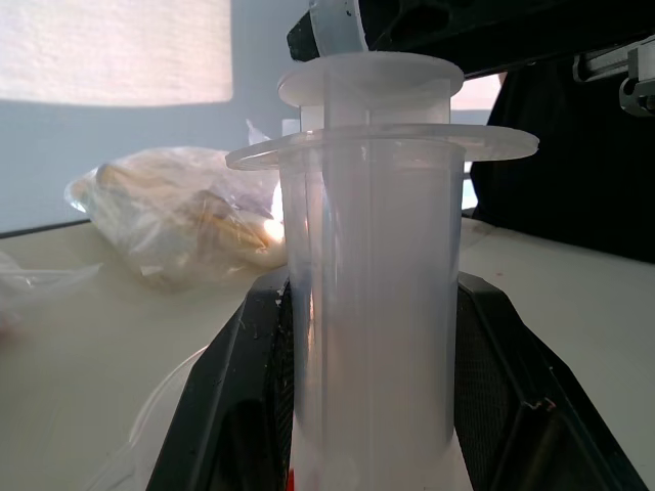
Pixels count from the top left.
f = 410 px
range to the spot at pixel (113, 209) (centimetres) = 44
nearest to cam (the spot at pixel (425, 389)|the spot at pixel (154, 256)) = spot at pixel (425, 389)
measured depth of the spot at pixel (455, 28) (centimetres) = 7
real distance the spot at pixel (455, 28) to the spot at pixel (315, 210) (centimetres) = 4
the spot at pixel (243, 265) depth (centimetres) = 41
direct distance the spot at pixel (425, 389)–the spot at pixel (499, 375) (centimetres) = 2
